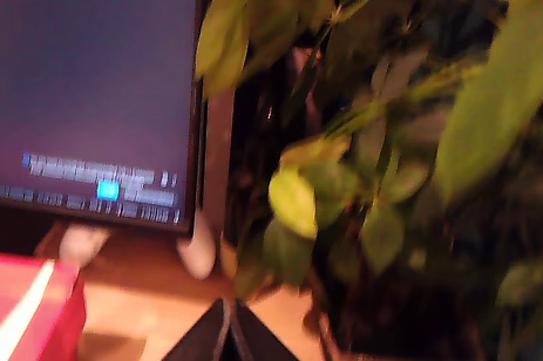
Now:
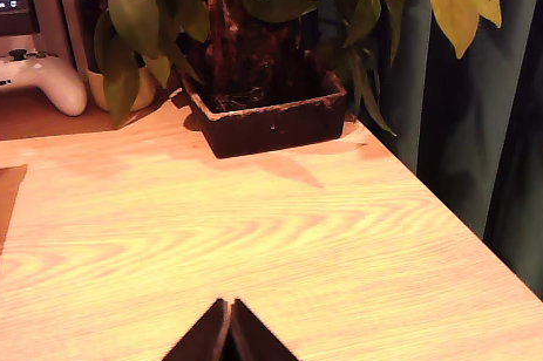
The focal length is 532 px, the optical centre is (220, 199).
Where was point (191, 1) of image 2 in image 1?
[346, 250]
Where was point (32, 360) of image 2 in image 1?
out of view
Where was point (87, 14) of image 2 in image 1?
[236, 199]
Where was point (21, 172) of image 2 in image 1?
[139, 349]
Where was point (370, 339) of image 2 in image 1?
out of view
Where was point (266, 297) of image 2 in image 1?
out of view
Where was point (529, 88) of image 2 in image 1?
out of view
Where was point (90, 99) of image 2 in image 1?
[217, 260]
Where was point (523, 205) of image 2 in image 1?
out of view
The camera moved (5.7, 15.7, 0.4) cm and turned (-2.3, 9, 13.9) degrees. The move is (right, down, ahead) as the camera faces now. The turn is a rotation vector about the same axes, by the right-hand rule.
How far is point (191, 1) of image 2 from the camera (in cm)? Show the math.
Same point in image 1: (346, 250)
Lens distortion: small
Corrected for the turn = (346, 250) rotated by (2.3, -9, -13.9) degrees = (267, 207)
Parallax in y = 207 − 1 = 206 px
Pixels from centre = 207 − 199 = 8 px
Depth = (focal length × move down − pixels from centre × move ahead) ÷ parallax = (532 × 15.7 − 8 × 0.4) ÷ 206 = (8352.4 − 3.2) ÷ 206 = 8349.2 ÷ 206 = 40.5 cm
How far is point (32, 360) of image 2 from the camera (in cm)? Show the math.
Same point in image 1: out of view, so can't triangulate
Depth by eye ≈ 28.3 cm
